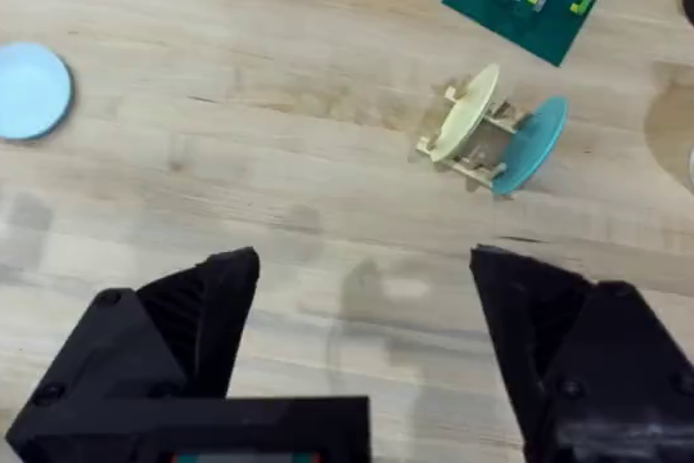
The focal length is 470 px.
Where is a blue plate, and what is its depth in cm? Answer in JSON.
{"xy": [22, 90], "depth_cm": 55.0}
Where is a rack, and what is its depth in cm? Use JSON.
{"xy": [472, 157], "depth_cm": 54.3}
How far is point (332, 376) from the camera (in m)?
0.52
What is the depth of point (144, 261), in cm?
53.4
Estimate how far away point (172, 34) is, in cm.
56.2
